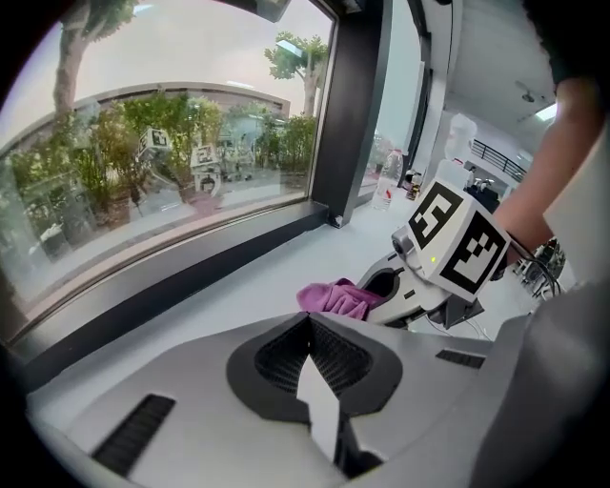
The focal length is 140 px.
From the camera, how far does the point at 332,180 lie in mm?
354

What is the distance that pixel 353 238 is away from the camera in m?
0.375

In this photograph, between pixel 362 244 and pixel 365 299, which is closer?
pixel 365 299

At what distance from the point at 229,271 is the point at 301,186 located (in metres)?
0.293

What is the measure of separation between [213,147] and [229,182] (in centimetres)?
7.1

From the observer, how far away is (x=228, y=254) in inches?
8.06

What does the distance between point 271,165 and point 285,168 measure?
0.139ft

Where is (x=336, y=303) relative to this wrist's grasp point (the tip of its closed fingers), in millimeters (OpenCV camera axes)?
(30, 20, 56)

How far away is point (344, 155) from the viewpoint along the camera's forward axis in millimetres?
306

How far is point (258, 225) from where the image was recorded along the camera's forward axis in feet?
0.866

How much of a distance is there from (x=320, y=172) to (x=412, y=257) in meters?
0.324

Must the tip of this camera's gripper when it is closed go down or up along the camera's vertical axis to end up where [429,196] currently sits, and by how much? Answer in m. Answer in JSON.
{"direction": "up", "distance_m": 0.097}

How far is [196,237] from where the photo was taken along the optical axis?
209 mm

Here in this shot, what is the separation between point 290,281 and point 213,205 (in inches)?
7.96

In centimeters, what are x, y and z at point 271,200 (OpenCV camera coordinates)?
(-8.5, -10.5, 34.0)

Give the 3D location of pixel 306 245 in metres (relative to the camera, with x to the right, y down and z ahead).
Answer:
(0.001, 0.004, 0.320)

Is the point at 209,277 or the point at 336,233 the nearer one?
the point at 209,277

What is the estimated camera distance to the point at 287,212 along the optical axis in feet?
1.082

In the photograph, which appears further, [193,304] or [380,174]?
[380,174]

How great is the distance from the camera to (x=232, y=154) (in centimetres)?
22.3

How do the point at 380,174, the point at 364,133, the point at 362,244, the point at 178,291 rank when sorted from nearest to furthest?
the point at 178,291 < the point at 364,133 < the point at 362,244 < the point at 380,174

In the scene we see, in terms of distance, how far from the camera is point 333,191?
1.195 ft

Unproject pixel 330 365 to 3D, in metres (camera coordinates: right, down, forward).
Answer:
(0.016, 0.080, 0.077)

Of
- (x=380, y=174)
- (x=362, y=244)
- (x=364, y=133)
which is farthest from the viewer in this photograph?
(x=380, y=174)

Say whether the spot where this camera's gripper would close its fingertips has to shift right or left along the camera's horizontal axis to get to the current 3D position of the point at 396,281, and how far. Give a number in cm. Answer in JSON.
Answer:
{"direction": "right", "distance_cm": 9.3}

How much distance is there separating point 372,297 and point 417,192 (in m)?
1.272

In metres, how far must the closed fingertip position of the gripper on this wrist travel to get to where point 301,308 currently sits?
0.094
